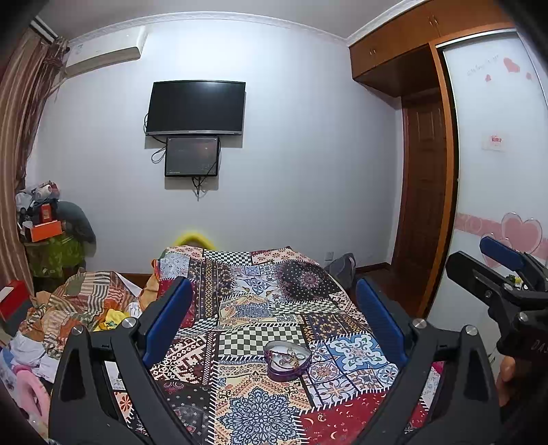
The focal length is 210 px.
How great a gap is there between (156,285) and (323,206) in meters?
1.482

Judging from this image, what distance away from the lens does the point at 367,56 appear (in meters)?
1.354

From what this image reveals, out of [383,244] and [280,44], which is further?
[383,244]

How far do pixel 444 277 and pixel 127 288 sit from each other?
5.953ft

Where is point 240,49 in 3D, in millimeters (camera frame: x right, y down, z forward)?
(-290, -1446, 1318)

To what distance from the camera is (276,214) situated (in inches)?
67.49

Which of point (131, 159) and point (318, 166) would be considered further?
point (318, 166)

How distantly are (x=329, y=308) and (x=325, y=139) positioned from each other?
4.777 feet

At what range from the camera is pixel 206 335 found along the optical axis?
1.420 ft

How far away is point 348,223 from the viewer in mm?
1944

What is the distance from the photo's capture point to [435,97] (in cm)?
131.0

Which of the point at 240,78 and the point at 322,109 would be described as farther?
the point at 322,109

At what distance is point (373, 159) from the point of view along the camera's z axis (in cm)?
188.8

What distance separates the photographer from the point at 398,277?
1960mm

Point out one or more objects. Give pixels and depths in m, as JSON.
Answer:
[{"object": "dark television", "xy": [196, 108], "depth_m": 1.295}, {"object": "wooden wardrobe", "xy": [421, 144], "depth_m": 1.638}, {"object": "patchwork bedspread", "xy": [257, 308], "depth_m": 0.628}, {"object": "bed", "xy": [356, 347], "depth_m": 0.409}, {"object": "heart-shaped purple tin", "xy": [288, 360], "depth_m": 0.358}, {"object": "smaller screen", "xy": [192, 156], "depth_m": 1.361}]

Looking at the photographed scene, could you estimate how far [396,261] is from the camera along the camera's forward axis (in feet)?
6.736

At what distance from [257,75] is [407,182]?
1.803 metres

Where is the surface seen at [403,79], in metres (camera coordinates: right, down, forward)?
(1.203, -1.317, 1.350)
